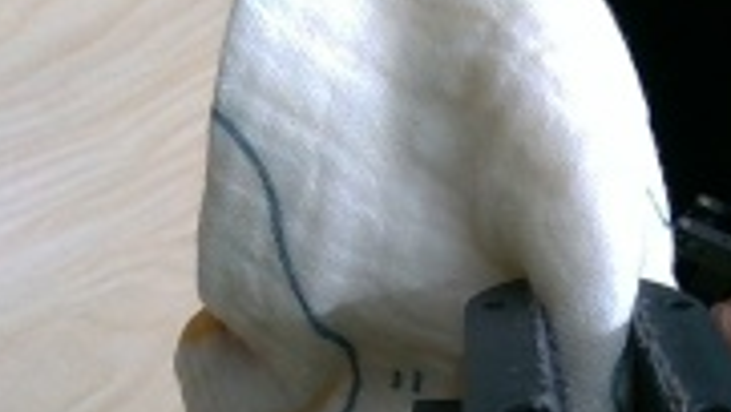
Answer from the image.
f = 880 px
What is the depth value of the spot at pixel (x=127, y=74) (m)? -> 0.398m.
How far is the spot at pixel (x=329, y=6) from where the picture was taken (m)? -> 0.102m.
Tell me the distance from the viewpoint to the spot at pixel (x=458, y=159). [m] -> 0.101m.
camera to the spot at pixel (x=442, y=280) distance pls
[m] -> 0.105m.
